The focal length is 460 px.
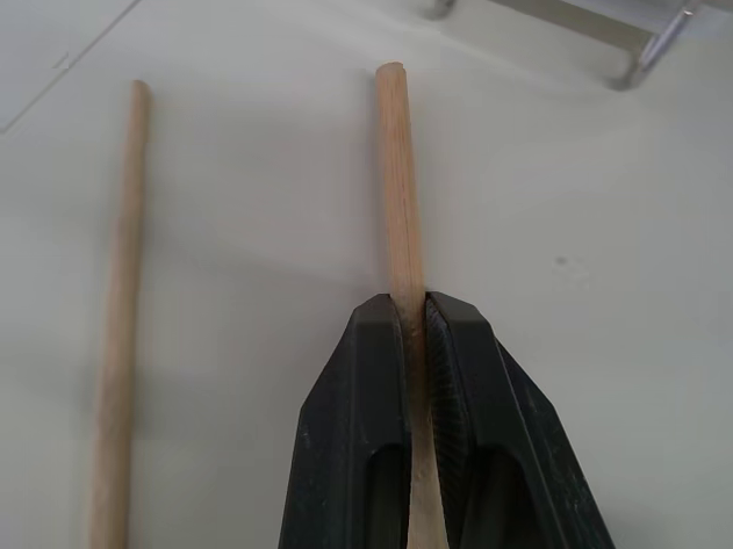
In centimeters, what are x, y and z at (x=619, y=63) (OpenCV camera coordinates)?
(6.8, -5.7, 12.2)

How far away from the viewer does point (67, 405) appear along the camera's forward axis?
0.301 feet

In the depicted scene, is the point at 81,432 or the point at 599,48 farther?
the point at 599,48

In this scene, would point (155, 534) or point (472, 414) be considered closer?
point (472, 414)

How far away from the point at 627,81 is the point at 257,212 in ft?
0.34

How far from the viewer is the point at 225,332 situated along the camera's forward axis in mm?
98

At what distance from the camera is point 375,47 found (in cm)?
12.4

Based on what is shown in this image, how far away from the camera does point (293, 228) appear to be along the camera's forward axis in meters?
0.11

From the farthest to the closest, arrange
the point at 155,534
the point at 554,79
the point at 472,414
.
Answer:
the point at 554,79, the point at 155,534, the point at 472,414

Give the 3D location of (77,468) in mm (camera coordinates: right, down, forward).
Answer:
(-56, 38, 88)

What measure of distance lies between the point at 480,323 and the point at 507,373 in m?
0.01

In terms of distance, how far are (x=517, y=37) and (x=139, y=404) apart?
0.427 ft

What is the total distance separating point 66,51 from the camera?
0.409 ft

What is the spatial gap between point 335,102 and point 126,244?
2.40 inches

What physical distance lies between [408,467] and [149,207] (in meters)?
0.09

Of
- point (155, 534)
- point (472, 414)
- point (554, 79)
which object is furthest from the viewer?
point (554, 79)

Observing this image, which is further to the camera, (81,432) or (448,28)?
(448,28)

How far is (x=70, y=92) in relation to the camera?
119 millimetres

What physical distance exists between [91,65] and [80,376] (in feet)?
0.28

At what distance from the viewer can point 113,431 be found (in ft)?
0.29

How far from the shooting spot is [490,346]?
72 millimetres

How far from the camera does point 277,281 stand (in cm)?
10.2

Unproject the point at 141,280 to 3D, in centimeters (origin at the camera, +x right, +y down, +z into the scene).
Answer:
(-5.0, 0.1, 10.2)
